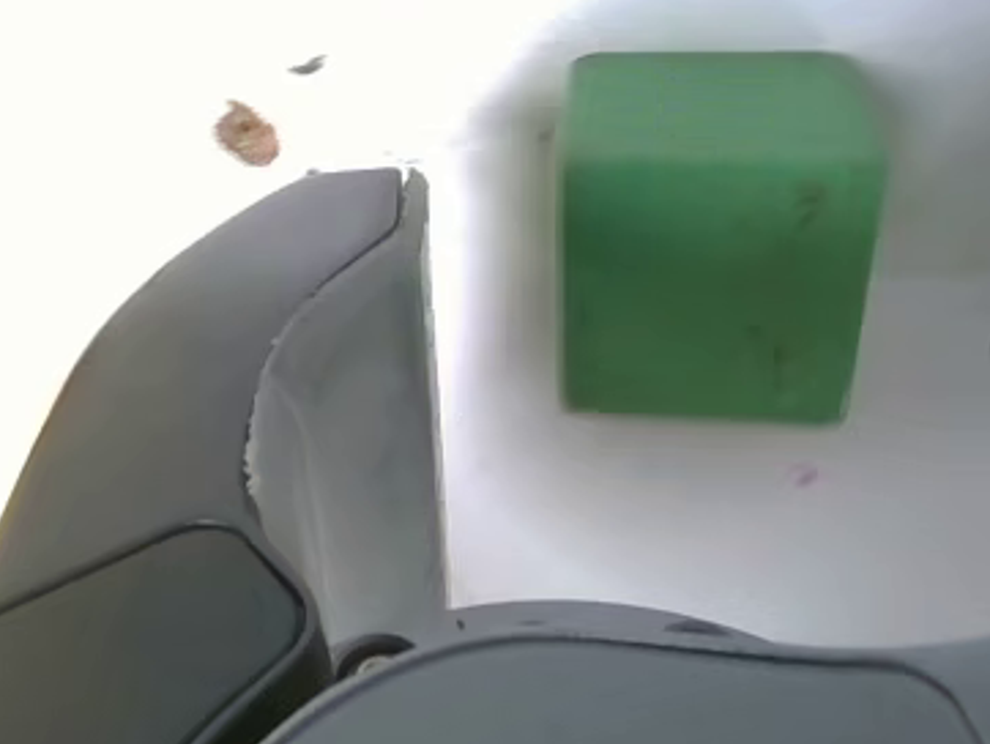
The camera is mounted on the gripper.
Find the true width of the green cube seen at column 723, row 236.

Around 3.9 centimeters.

